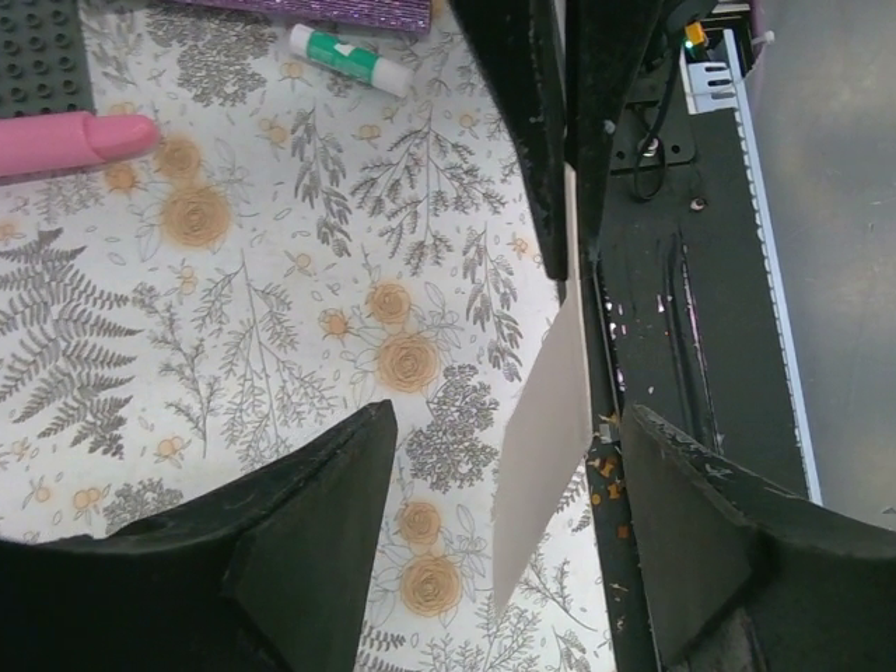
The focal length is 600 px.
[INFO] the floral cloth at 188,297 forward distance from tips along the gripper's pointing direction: 19 cm.
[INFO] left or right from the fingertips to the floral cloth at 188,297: Left.
